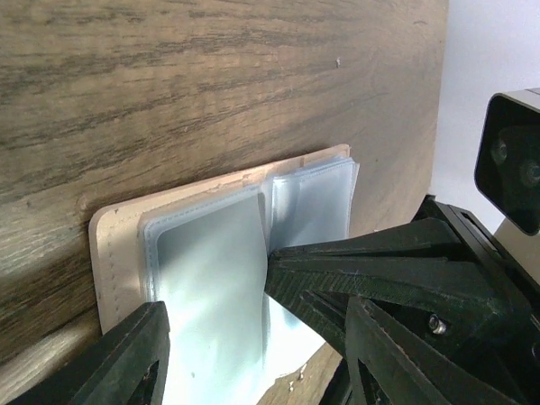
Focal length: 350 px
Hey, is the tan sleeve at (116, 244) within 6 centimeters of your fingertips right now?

yes

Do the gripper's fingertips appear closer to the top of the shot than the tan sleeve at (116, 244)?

no

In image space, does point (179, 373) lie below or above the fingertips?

below

